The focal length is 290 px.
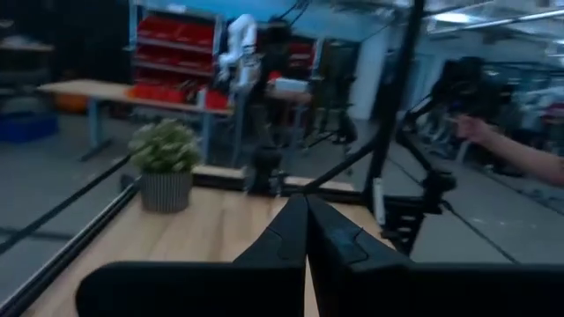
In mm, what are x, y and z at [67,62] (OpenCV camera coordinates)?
(-2857, -1296, 3723)

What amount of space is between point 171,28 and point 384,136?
145.81 inches

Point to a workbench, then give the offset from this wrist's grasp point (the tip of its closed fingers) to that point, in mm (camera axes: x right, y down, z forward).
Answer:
[88, 88], offset (-1905, -724, 2630)

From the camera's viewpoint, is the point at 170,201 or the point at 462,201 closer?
the point at 170,201

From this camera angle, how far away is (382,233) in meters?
0.813

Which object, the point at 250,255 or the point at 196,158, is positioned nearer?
the point at 250,255

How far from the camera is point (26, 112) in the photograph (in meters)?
3.149

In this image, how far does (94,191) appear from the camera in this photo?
7.657ft

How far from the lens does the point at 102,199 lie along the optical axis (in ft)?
7.358

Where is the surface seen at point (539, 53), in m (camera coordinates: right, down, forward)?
(3.943, -1.664, 4.356)

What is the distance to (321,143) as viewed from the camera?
13.783 ft

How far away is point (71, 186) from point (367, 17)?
14.110 ft

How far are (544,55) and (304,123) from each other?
398.7cm

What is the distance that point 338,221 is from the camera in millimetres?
81

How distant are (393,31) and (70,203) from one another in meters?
4.578

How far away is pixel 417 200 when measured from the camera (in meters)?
1.019

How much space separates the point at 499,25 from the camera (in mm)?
4301

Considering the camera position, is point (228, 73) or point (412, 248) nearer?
point (412, 248)
